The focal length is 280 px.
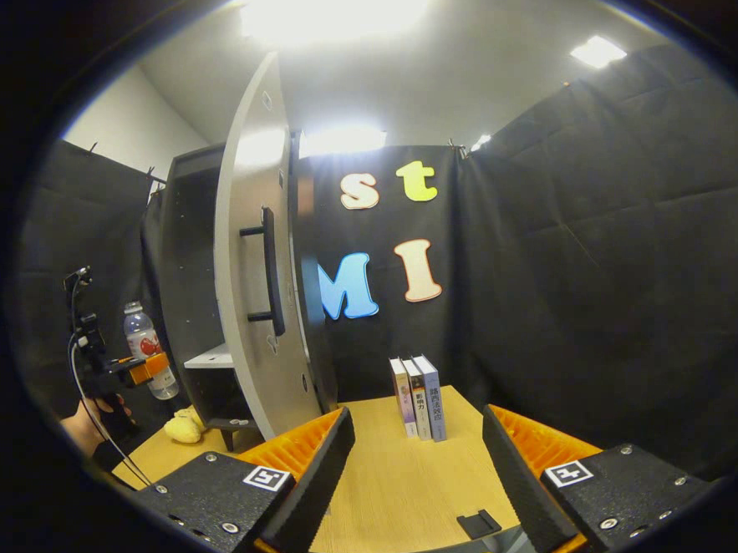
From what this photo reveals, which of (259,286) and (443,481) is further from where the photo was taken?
(443,481)

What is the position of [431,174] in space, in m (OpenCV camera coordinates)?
(0.294, -0.587, 1.214)

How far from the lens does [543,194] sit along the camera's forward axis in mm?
691

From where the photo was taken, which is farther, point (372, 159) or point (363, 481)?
point (372, 159)

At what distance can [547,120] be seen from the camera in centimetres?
61.5

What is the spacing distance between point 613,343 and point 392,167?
1.25m

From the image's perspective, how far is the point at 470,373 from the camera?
39.65 inches

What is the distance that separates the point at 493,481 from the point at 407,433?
291 mm

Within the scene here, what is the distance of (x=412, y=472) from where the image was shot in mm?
448

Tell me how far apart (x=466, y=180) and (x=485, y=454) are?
1.24 metres

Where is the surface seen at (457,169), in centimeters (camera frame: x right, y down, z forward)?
(43.2, -63.2, 121.1)

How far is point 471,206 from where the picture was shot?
3.550 ft

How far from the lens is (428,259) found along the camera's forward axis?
1118 mm

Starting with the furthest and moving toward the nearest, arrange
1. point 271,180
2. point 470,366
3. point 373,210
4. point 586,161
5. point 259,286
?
1. point 373,210
2. point 470,366
3. point 586,161
4. point 271,180
5. point 259,286

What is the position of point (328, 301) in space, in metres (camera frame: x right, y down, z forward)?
(-0.168, 0.113, 1.085)

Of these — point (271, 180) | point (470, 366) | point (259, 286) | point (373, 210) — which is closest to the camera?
point (259, 286)

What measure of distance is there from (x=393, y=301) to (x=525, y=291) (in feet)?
1.73

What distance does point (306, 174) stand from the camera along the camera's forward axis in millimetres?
678

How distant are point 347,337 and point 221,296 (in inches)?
34.91

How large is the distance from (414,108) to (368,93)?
1.684 ft

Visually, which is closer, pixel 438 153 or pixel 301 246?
pixel 301 246

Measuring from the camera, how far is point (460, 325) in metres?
1.05

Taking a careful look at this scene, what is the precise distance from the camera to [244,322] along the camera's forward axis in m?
0.23
